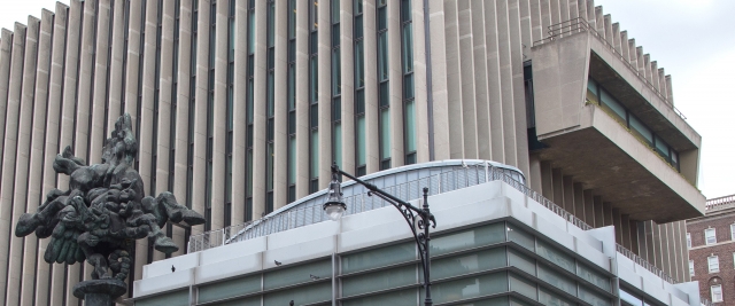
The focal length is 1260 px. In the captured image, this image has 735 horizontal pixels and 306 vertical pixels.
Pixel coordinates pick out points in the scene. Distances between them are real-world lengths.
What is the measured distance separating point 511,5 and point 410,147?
32.5 feet

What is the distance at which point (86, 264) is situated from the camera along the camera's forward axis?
62094 mm

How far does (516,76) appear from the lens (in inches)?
2175

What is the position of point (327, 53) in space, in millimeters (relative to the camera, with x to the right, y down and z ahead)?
(-1706, -4303, 54375)

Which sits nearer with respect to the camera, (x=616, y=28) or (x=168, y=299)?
(x=168, y=299)

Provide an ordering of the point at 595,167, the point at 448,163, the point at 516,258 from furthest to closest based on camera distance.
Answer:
the point at 595,167 > the point at 448,163 > the point at 516,258

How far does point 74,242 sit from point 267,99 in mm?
14262

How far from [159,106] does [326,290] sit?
76.4ft

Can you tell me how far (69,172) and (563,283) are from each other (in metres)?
19.6

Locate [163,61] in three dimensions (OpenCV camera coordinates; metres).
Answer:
(-9.90, -4.46, 61.34)

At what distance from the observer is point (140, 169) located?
196 ft

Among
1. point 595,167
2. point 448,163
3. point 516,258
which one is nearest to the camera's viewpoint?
point 516,258

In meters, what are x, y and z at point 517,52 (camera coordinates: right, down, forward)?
(6.59, -4.44, 55.53)

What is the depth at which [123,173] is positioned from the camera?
46031mm

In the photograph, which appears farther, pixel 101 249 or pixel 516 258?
pixel 101 249

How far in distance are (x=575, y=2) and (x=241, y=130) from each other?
18.4 m

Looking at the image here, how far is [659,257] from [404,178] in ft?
85.1

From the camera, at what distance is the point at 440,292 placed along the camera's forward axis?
37.6 m

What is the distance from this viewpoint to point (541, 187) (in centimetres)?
5547

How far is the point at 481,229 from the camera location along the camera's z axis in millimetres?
37562

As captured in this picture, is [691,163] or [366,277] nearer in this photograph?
[366,277]

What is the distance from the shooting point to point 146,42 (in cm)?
6250

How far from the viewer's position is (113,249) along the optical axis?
44.7m
